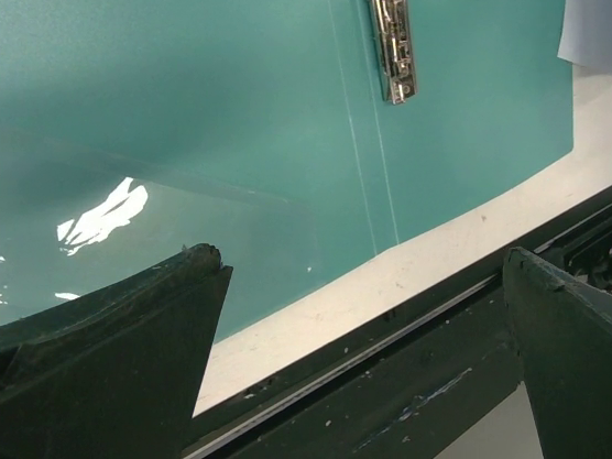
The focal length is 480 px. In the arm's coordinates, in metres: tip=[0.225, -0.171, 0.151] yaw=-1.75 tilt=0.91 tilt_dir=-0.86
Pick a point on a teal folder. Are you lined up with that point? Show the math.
Teal folder: pixel (154, 116)
Spot straight below the gripper: (205, 186)
Gap right in the image ≈ -0.022 m
Gap up in the image ≈ 0.039 m
Image right, in the arm's axes = (cos(yaw), sin(yaw)) = (cos(-1.75), sin(-1.75)) = (-0.178, -0.984)
Image up, in the arm's axes = (-sin(yaw), cos(yaw)) = (0.984, -0.178)
Move = gap right · image right + gap up · image up = -0.022 · (-0.178, -0.984) + 0.039 · (0.984, -0.178) = (0.042, 0.015) m
New position = tip + move = (0.225, -0.171) + (0.042, 0.015) = (0.267, -0.156) m
Length of the move = √(0.042² + 0.015²) = 0.045 m
Lined up (within 0.02 m)? 0.045 ≥ 0.02, so no
